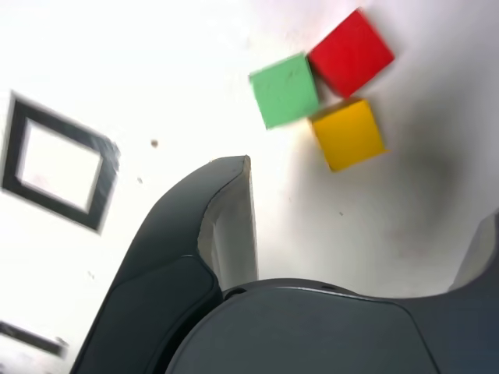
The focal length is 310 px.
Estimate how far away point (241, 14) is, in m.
0.228
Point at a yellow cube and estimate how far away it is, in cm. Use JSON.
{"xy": [347, 132], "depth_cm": 21.1}
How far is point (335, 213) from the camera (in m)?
0.273
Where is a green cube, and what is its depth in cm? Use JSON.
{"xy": [283, 86], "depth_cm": 20.4}
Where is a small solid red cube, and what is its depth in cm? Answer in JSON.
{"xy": [352, 54], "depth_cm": 19.4}
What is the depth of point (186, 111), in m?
0.255
